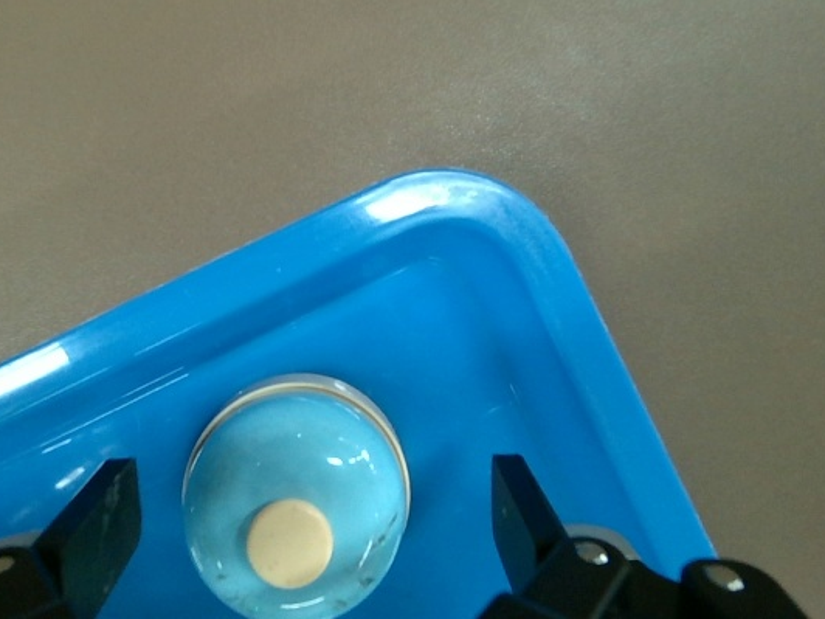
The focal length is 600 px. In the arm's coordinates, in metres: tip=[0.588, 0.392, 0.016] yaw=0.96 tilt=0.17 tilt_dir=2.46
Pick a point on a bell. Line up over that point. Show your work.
Bell: at (295, 500)
Going straight down, the gripper lands at: (314, 467)
Offset right in the picture ≈ -0.004 m
Offset up in the picture ≈ 0.000 m
Picture right, in the arm's axes = (cos(yaw), sin(yaw)) = (cos(0.96), sin(0.96)) = (0.574, 0.819)
Picture up, in the arm's axes = (-sin(yaw), cos(yaw)) = (-0.819, 0.574)
Move = offset right · picture right + offset up · picture up = -0.004 · (0.574, 0.819) + 0.000 · (-0.819, 0.574) = (-0.002, -0.003) m
Target = tip + move = (0.588, 0.392) + (-0.002, -0.003) = (0.586, 0.389) m
Length of the move = √((-0.002)² + (-0.003)²) = 0.004 m
Already lined up (within 0.02 m)? 0.004 < 0.02, so yes
